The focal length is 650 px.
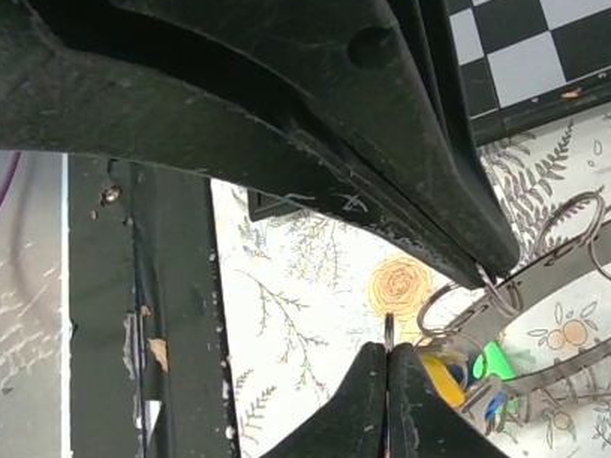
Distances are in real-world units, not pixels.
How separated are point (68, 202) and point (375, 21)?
1.510 ft

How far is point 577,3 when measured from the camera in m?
0.34

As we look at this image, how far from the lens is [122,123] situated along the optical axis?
95mm

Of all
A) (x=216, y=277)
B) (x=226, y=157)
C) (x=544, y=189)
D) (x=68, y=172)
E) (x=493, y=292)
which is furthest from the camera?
(x=68, y=172)

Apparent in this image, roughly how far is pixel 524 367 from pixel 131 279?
0.27 metres

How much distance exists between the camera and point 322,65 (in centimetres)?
9.9

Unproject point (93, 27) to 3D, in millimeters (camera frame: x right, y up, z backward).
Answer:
(-25, 24, -83)

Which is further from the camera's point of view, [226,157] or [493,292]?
[493,292]

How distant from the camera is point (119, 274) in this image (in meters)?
0.46

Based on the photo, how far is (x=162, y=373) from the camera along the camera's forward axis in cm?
41.5

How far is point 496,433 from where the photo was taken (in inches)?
11.84

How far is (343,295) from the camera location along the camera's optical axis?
37.1 centimetres

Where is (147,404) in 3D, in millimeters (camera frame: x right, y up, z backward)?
(-97, -109, -410)

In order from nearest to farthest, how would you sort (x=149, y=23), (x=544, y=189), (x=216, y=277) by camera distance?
1. (x=149, y=23)
2. (x=544, y=189)
3. (x=216, y=277)

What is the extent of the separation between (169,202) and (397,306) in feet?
0.63

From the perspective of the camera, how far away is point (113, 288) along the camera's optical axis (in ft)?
1.50

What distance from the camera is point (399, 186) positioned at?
0.12 meters

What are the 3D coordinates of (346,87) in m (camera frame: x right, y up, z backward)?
(0.007, 0.022, -0.104)

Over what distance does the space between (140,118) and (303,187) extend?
35 mm

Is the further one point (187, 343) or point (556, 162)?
point (187, 343)

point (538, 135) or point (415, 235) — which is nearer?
point (415, 235)

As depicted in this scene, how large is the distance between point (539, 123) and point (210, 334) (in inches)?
9.06

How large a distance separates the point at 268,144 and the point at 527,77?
268 millimetres
